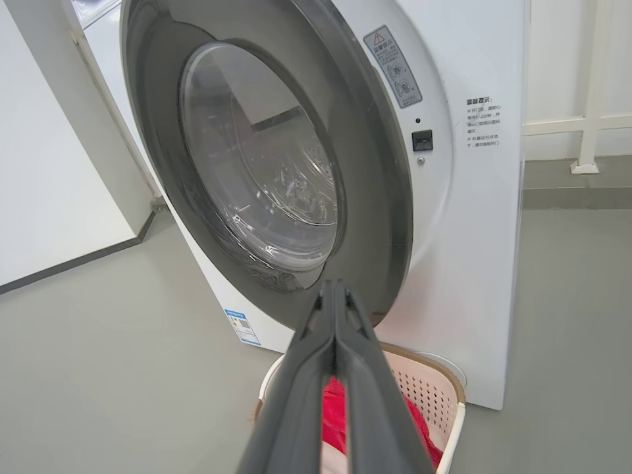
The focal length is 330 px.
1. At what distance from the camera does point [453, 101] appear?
About 0.304m.
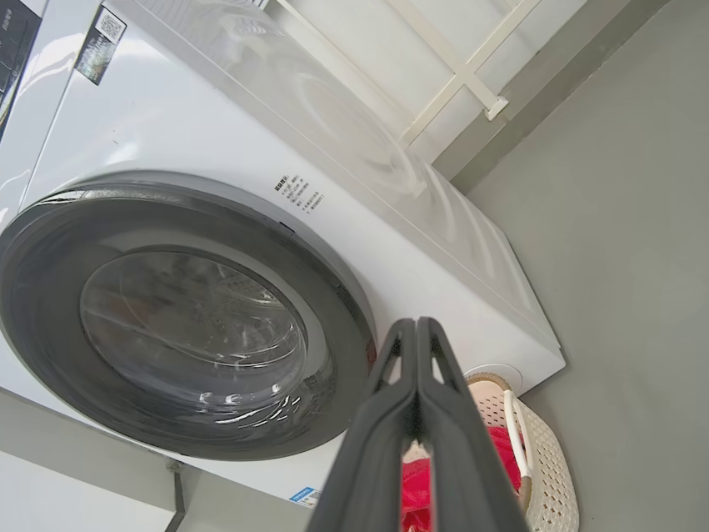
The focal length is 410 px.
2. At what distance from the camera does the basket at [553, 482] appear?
About 0.429m.
